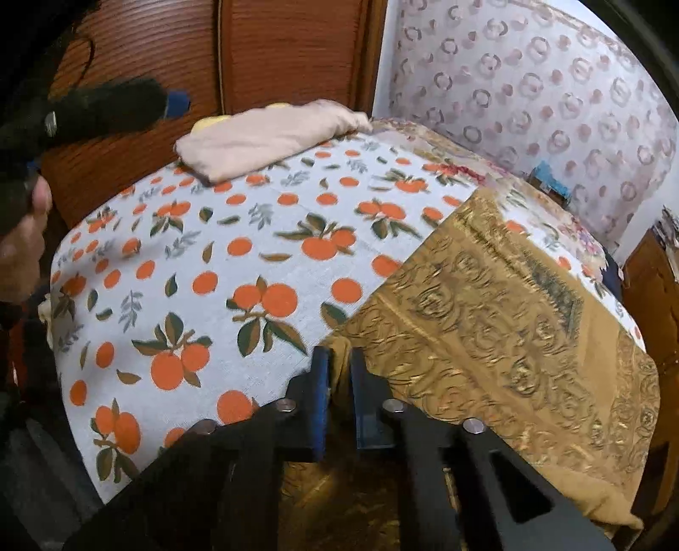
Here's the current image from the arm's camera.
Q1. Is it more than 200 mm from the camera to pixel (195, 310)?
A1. No

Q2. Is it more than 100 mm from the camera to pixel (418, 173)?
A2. Yes

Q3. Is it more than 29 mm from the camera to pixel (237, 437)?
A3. Yes

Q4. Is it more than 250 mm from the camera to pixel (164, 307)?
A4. No

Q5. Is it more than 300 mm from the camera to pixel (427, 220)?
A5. No

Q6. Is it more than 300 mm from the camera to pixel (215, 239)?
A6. No

